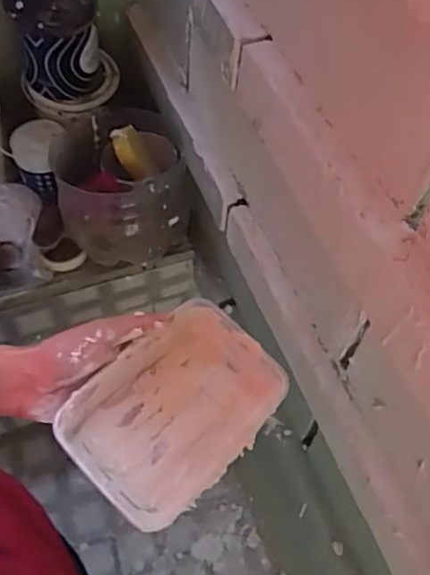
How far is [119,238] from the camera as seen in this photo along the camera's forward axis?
1.08 metres

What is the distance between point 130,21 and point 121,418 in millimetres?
992

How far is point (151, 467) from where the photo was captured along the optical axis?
1.543ft

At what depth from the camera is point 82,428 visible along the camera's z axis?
0.47m

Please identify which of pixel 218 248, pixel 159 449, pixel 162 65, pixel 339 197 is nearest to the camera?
pixel 159 449

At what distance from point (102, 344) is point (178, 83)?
0.78 metres

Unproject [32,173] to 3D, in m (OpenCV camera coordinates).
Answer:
(-0.346, -0.216, 1.164)

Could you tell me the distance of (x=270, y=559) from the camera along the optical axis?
1.41 meters

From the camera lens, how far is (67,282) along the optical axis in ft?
3.91

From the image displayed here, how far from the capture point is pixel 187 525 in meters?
1.44

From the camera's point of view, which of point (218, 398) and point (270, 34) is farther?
point (270, 34)

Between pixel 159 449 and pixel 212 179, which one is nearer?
pixel 159 449

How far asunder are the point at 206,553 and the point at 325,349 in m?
0.84

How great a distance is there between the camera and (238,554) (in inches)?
55.76

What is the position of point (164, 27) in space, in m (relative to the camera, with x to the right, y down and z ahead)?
(-0.094, -0.485, 1.139)

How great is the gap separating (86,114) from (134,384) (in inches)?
31.30

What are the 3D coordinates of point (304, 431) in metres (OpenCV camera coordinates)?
(0.152, 0.247, 1.014)

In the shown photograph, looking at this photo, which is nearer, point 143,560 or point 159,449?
point 159,449

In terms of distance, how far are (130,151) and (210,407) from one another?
704 millimetres

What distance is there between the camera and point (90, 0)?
1054 millimetres

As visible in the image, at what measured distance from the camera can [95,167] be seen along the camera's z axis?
1167mm

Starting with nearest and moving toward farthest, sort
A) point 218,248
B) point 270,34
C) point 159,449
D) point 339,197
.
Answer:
point 159,449
point 339,197
point 270,34
point 218,248
